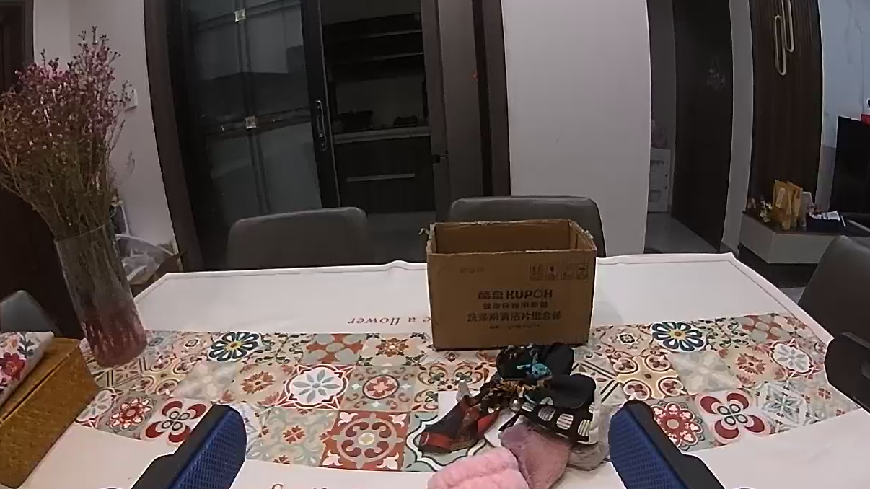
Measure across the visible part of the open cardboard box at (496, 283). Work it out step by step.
Physical span ~ 23.1 cm
Opposite edges: (427, 283), (594, 283)
Span in the image = 594 - 427 = 167 px
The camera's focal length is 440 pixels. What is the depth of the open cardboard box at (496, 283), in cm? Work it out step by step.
Depth = focal length * physical span / span in the image = 440 * 23.1 / 167 = 60.9 cm
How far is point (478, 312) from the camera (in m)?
0.614
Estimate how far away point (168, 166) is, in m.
1.776
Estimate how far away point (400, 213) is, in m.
3.789
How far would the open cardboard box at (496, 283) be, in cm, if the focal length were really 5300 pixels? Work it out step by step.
Depth = focal length * physical span / span in the image = 5300 * 23.1 / 167 = 733.1 cm
